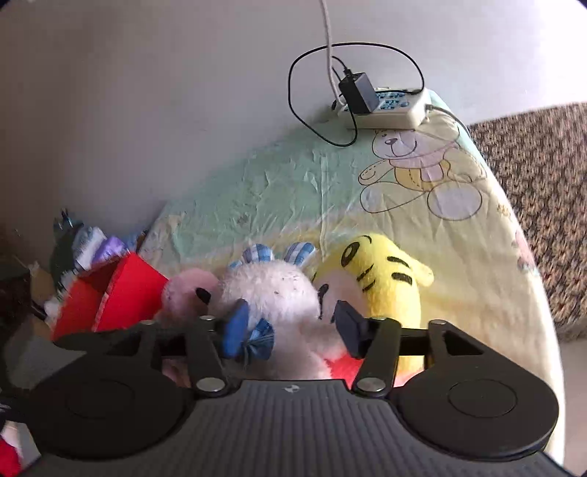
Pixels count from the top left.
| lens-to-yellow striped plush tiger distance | 6.2 inches |
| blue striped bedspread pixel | No blue striped bedspread in view |
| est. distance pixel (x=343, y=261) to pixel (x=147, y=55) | 24.5 inches |
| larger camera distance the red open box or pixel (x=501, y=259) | The red open box |
